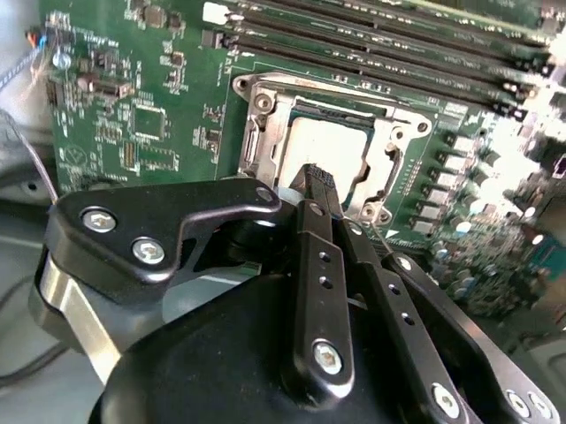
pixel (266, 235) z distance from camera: 11.2 cm.
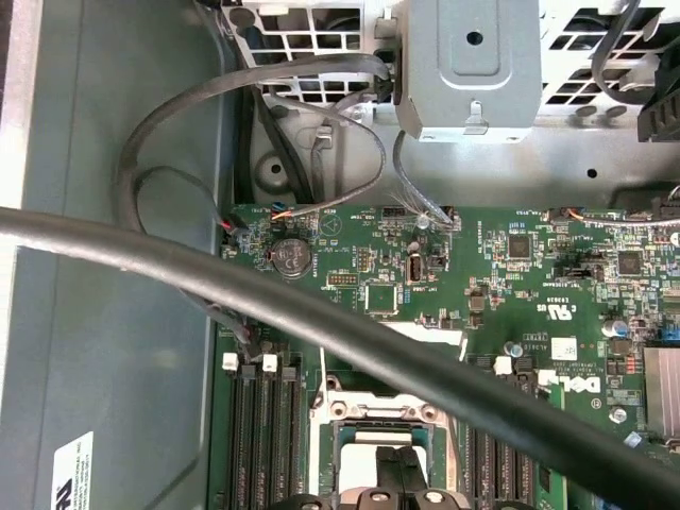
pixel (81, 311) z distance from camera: 12.0 cm.
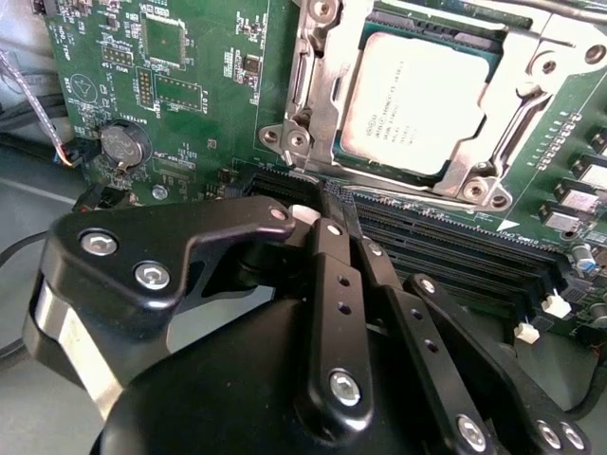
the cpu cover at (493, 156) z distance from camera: 13.0 cm.
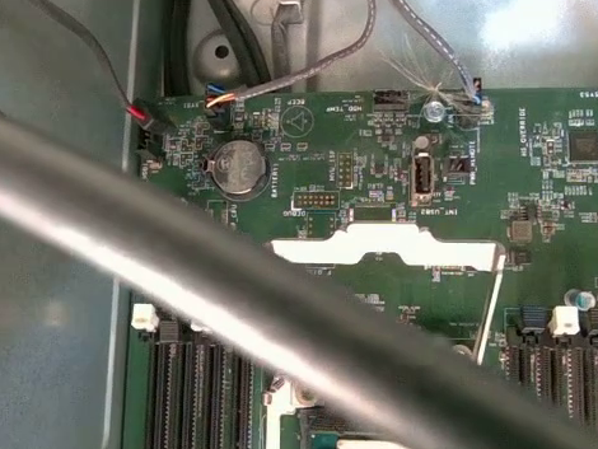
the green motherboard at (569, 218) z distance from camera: 17.0 cm.
